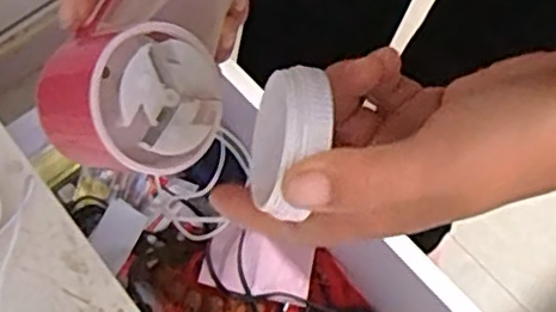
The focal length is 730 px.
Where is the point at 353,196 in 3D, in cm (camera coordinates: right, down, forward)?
(2.3, 1.2, 23.3)

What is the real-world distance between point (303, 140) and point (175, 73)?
0.182 feet

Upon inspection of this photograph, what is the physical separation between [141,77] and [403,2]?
481 mm

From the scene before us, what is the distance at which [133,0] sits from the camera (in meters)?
0.292

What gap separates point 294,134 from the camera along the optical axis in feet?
0.804

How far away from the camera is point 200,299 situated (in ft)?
1.923

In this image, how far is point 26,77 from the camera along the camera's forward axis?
3.351 feet

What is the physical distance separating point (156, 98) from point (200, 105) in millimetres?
18

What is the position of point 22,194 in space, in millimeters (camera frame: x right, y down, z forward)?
(-172, 26, 475)

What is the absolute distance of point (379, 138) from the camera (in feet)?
0.989

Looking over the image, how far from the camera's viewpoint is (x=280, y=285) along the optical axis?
1.951ft

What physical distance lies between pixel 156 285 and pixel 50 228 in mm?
145

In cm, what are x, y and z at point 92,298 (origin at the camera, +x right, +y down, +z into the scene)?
(-11.7, 9.0, 45.5)

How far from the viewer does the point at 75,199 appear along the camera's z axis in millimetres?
605

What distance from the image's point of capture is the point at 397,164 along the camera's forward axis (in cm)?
23.1

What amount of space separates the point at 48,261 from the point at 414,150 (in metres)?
0.306

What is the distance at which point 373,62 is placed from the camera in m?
0.289
